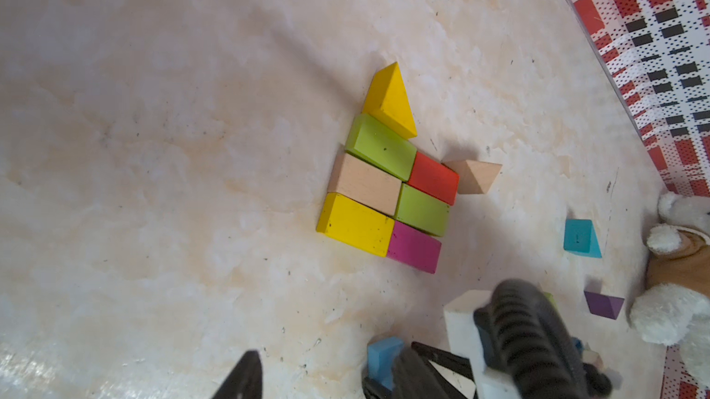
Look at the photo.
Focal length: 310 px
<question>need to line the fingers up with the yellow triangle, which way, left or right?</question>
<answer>right</answer>
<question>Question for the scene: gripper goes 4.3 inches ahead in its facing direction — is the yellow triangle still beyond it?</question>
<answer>yes</answer>
